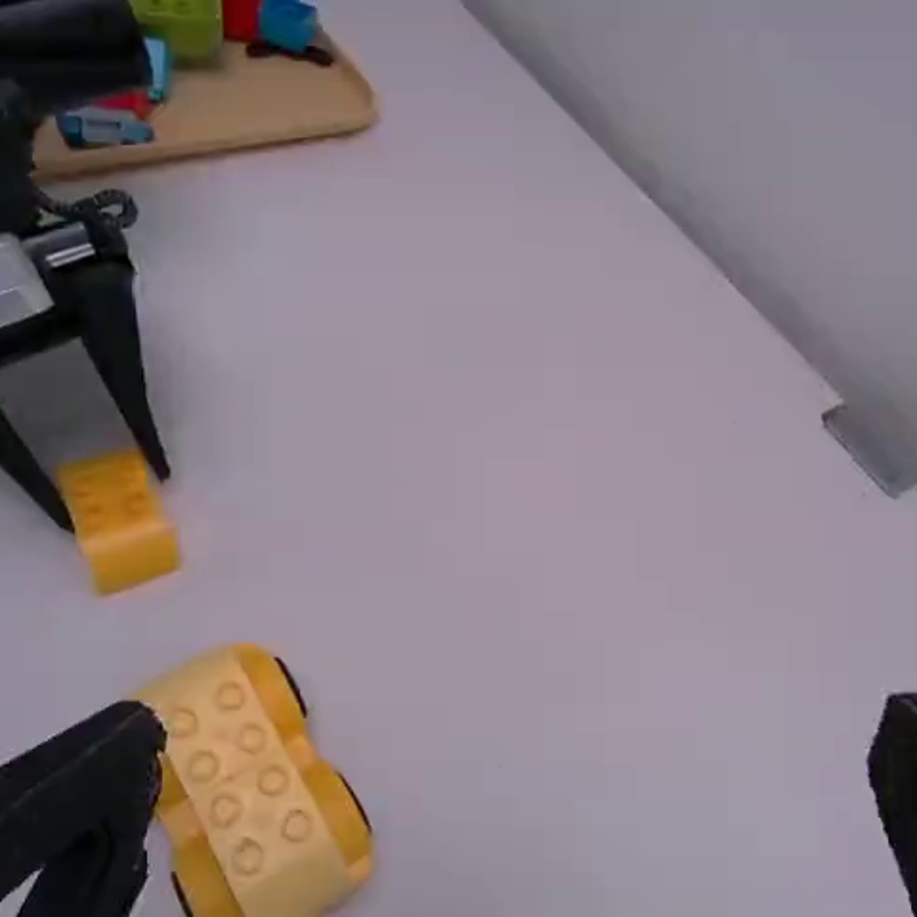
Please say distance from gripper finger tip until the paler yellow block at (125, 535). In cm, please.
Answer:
25.1 cm
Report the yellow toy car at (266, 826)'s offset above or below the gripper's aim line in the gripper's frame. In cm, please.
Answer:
13.1 cm down
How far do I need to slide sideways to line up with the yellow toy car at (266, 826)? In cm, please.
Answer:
8.0 cm left
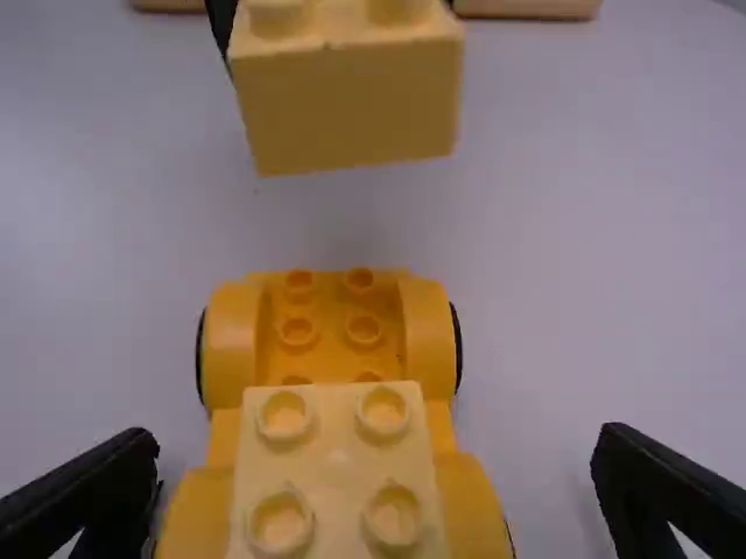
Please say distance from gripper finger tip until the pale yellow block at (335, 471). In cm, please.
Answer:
2.3 cm
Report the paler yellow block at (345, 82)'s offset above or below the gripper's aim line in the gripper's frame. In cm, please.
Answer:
7.0 cm up
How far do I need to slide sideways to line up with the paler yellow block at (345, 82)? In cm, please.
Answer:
0.5 cm left
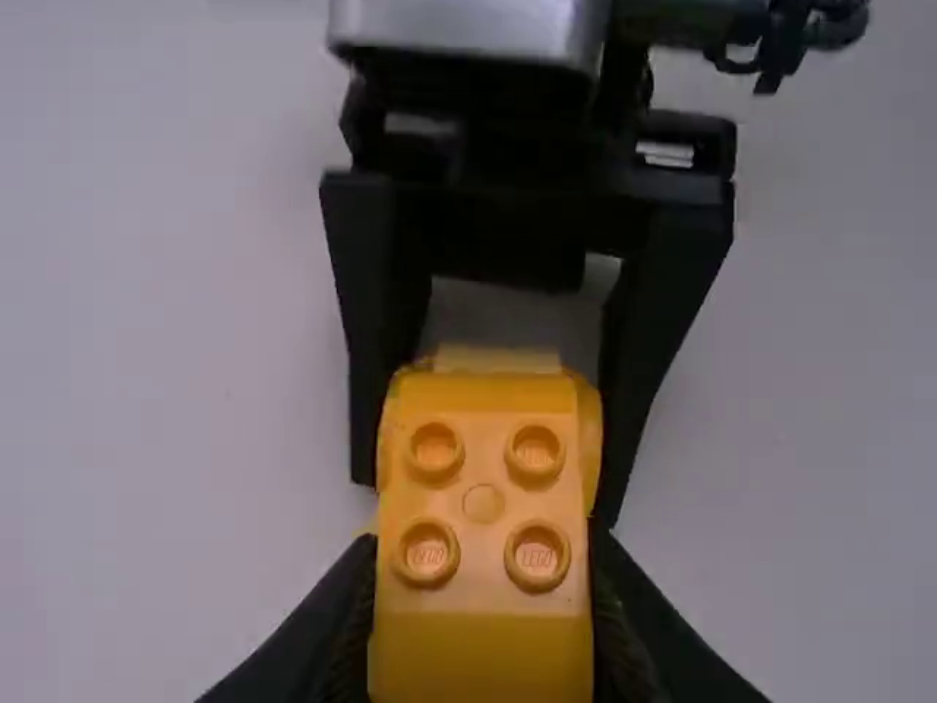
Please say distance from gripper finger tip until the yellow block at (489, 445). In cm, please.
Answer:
2.0 cm
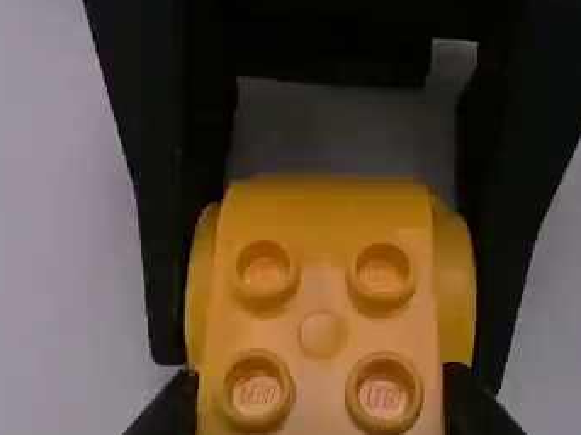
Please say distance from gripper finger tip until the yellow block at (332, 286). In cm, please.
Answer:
1.8 cm
